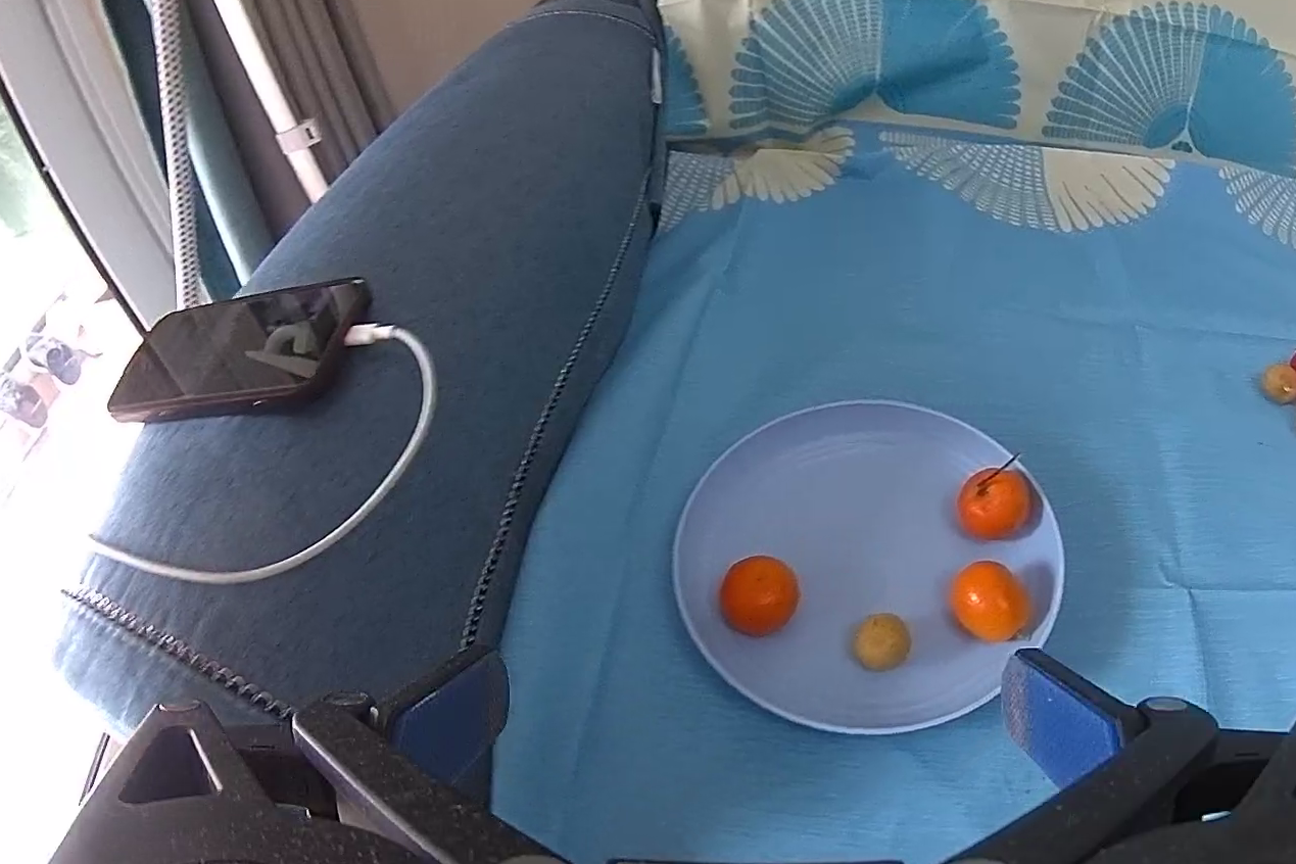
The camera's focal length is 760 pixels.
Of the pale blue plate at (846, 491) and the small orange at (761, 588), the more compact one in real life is the small orange.
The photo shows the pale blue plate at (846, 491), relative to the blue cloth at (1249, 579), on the left.
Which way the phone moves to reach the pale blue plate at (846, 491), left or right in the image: right.
